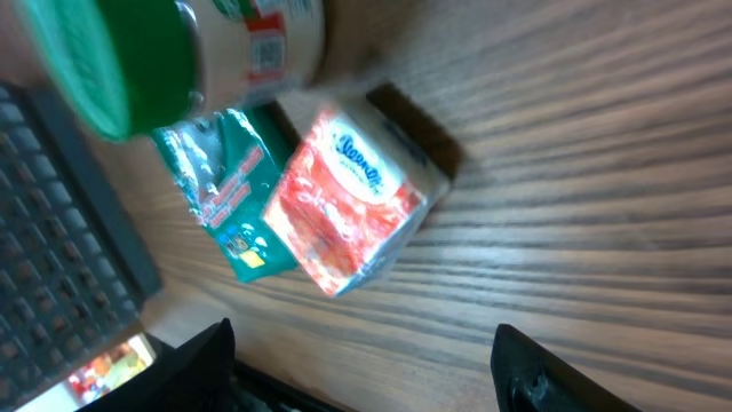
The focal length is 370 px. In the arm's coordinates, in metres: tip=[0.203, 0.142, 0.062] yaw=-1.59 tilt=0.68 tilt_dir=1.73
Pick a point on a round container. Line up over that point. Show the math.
Round container: pixel (153, 62)
Going straight down, the gripper lands at: (483, 216)
Error right in the image ≈ -0.076 m
Error up in the image ≈ 0.060 m
Image right, in the arm's axes = (cos(yaw), sin(yaw)) = (cos(-1.59), sin(-1.59)) = (-0.019, -1.000)
Image up, in the arm's axes = (-sin(yaw), cos(yaw)) = (1.000, -0.019)
Move = error right · image right + error up · image up = -0.076 · (-0.019, -1.000) + 0.060 · (1.000, -0.019) = (0.061, 0.075) m
Goal = tip + move = (0.203, 0.142) + (0.061, 0.075) = (0.264, 0.217) m
Length of the move = √(0.061² + 0.075²) = 0.097 m
Already lined up (within 0.02 m)? 0.097 ≥ 0.02, so no
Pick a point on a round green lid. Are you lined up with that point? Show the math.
Round green lid: pixel (116, 46)
Going straight down, the gripper lands at: (483, 216)
Error right in the image ≈ -0.077 m
Error up in the image ≈ 0.065 m
Image right, in the arm's axes = (cos(yaw), sin(yaw)) = (cos(-1.59), sin(-1.59)) = (-0.019, -1.000)
Image up, in the arm's axes = (-sin(yaw), cos(yaw)) = (1.000, -0.019)
Move = error right · image right + error up · image up = -0.077 · (-0.019, -1.000) + 0.065 · (1.000, -0.019) = (0.066, 0.076) m
Goal = tip + move = (0.203, 0.142) + (0.066, 0.076) = (0.269, 0.218) m
Length of the move = √(0.066² + 0.076²) = 0.101 m
Lined up (within 0.02 m)? 0.101 ≥ 0.02, so no
